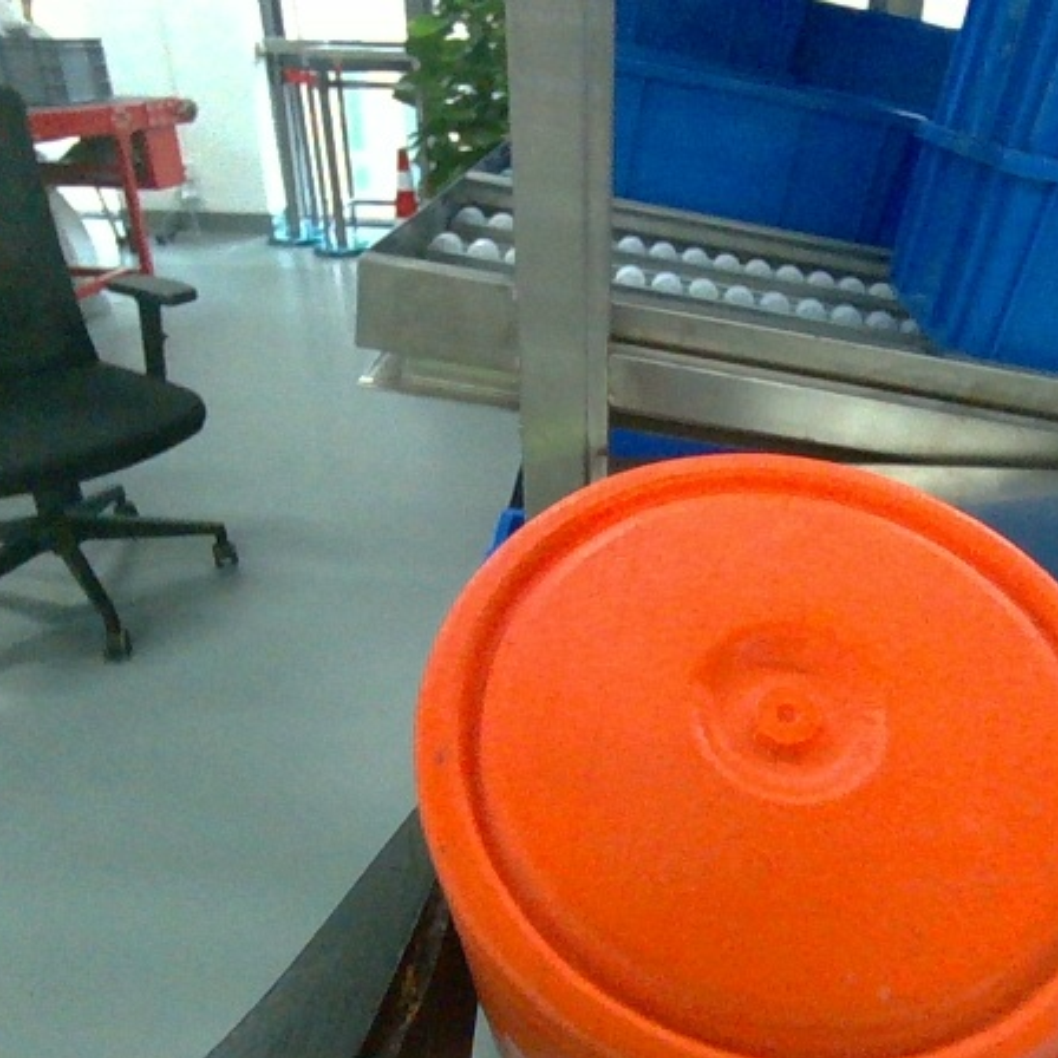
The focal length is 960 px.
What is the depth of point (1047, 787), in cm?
6.4
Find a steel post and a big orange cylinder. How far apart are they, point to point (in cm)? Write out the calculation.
Steel post: pixel (558, 249), depth ≈ 64.2 cm
Big orange cylinder: pixel (785, 792), depth ≈ 6.3 cm
Offset in the image plane ≈ 24.9 cm
Depth offset = 64.2 - 6.3 = 57.9 cm
Total distance = sqrt(offset in the image plane^2 + depth offset^2) = sqrt(24.9^2 + 57.9^2) = 63.0 cm
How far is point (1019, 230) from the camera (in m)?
0.729
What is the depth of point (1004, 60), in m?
0.746
